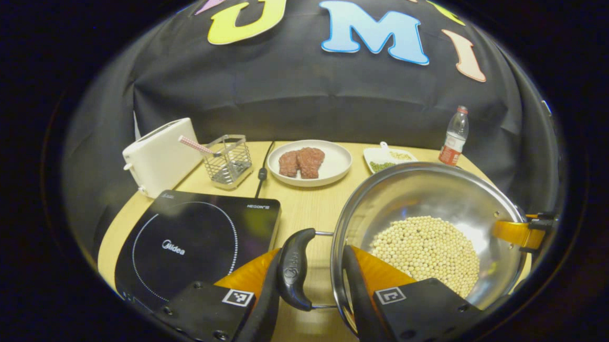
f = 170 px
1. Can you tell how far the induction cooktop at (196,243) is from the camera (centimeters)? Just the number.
18
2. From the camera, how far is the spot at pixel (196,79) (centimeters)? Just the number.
46
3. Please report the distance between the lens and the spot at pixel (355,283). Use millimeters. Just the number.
73
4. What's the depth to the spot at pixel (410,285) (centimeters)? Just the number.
5
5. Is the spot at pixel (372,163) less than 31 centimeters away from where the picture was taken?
No
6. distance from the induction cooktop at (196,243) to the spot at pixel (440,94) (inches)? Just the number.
32
